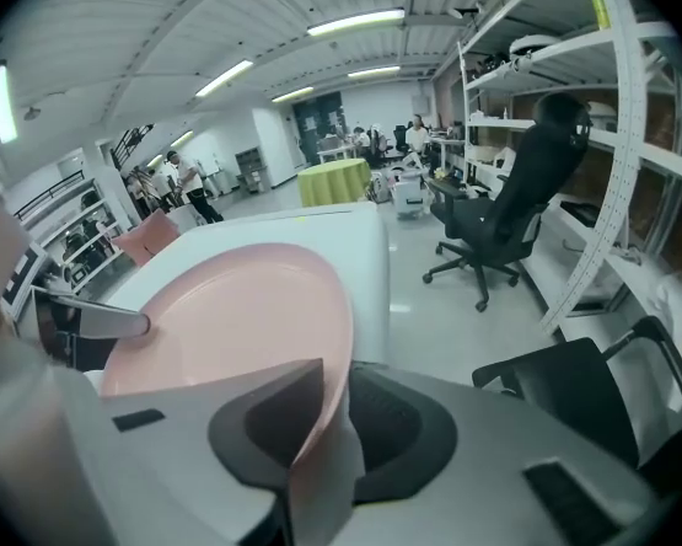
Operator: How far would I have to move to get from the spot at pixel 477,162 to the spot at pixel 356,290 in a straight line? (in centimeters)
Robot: Estimated: 227.9 cm.
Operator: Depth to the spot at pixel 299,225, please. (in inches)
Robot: Approximately 12.9 in.
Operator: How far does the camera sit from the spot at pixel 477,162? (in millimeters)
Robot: Maybe 1520 mm.
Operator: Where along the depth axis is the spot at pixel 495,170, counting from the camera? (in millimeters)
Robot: Close to 1221 mm.
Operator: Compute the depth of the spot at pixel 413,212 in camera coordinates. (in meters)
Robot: Depth: 1.873 m.
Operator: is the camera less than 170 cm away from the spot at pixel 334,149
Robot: No
